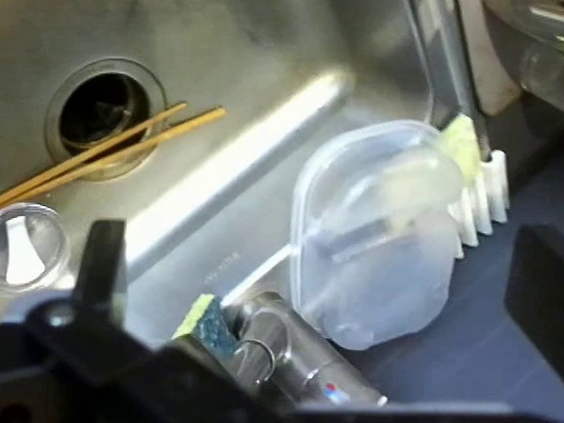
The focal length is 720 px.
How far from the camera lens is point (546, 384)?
0.639 m

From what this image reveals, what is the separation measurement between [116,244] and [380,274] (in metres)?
0.487

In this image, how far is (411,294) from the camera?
0.640 metres

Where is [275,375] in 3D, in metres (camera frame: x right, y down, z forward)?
(-0.007, 0.126, 0.564)

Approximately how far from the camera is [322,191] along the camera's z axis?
0.579 meters

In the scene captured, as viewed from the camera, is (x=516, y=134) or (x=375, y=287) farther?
(x=516, y=134)

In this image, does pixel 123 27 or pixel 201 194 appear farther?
pixel 201 194

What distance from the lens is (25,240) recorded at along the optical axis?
60.0 centimetres

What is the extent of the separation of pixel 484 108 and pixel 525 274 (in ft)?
1.746

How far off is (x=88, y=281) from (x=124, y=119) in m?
0.521

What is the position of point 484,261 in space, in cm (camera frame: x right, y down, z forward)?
(19.3, 4.7, 73.0)

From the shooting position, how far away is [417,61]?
614 millimetres

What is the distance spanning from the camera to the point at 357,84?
2.284 ft

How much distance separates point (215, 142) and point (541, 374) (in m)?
0.349

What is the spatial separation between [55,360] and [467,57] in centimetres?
57.5

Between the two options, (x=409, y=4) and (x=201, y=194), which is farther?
(x=201, y=194)

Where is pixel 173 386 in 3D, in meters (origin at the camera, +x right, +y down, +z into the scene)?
(-0.014, 0.022, 0.091)

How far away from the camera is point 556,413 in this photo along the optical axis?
62.4cm

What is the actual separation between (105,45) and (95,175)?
0.121 meters

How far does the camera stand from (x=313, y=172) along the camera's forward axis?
0.575m

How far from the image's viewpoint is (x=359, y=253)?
592 millimetres
